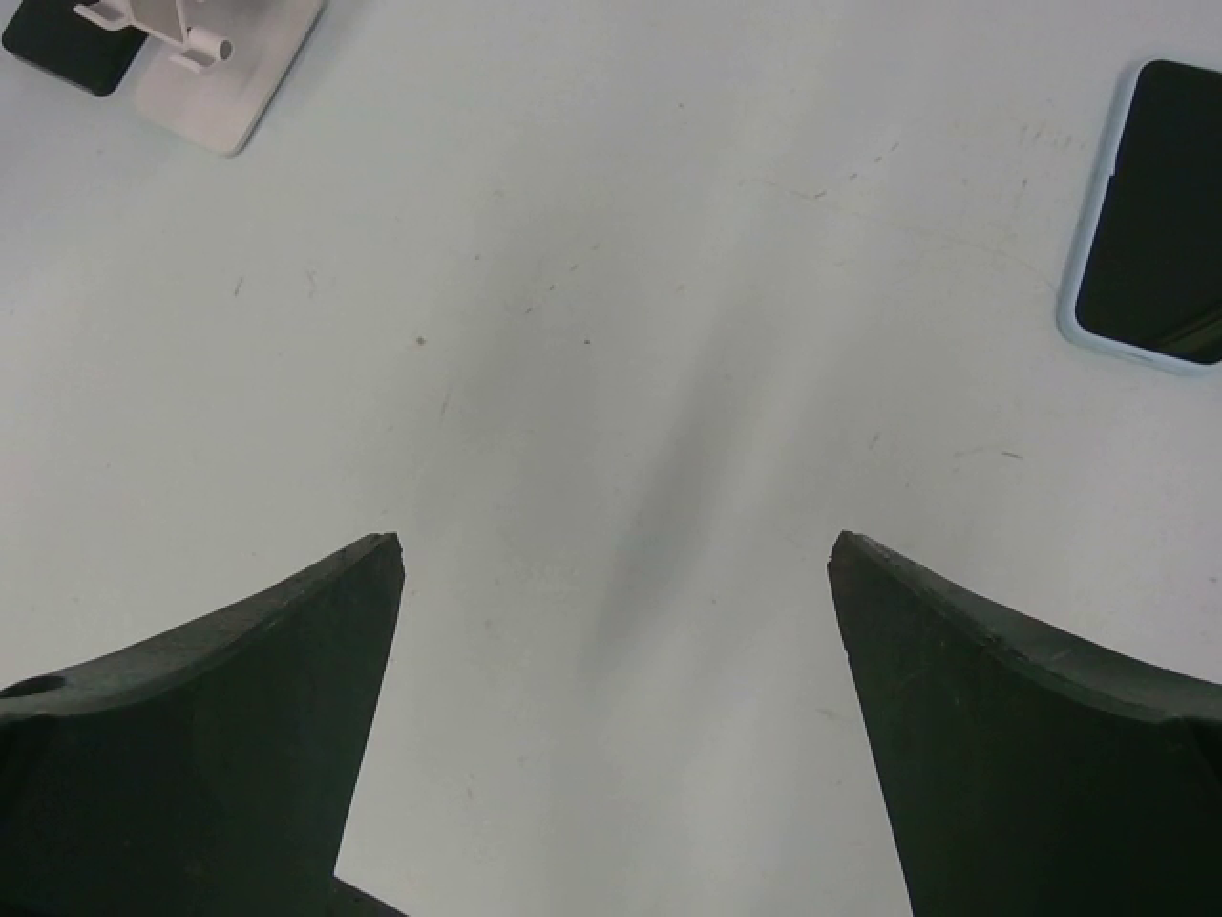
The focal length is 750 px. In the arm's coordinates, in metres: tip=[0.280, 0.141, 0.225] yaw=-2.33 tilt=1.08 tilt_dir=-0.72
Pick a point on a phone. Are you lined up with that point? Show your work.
Phone: pixel (1142, 277)
Where the gripper would land if lowered vertically: (654, 585)
Error right in the image ≈ 0.231 m
Error up in the image ≈ 0.138 m
Image right, in the arm's axes = (cos(yaw), sin(yaw)) = (cos(-2.33), sin(-2.33)) = (-0.688, -0.725)
Image up, in the arm's axes = (-sin(yaw), cos(yaw)) = (0.725, -0.688)
Move = error right × image right + error up × image up = 0.231 × (-0.688, -0.725) + 0.138 × (0.725, -0.688) = (-0.059, -0.262) m
Target = tip + move = (0.280, 0.141) + (-0.059, -0.262) = (0.221, -0.121) m
Distance to move = √((-0.059)² + (-0.262)²) = 0.269 m
Lined up (within 0.02 m)? 0.269 ≥ 0.02, so no
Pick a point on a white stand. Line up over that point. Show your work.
White stand: pixel (210, 85)
Where the gripper would land if lowered vertically: (654, 585)
Error right in the image ≈ -0.237 m
Error up in the image ≈ 0.271 m
Image right, in the arm's axes = (cos(yaw), sin(yaw)) = (cos(-2.33), sin(-2.33)) = (-0.688, -0.725)
Image up, in the arm's axes = (-sin(yaw), cos(yaw)) = (0.725, -0.688)
Move = error right × image right + error up × image up = -0.237 × (-0.688, -0.725) + 0.271 × (0.725, -0.688) = (0.360, -0.015) m
Target = tip + move = (0.280, 0.141) + (0.360, -0.015) = (0.640, 0.126) m
Distance to move = √(0.360² + (-0.015)²) = 0.360 m
Lined up already (within 0.02 m)? 0.360 ≥ 0.02, so no
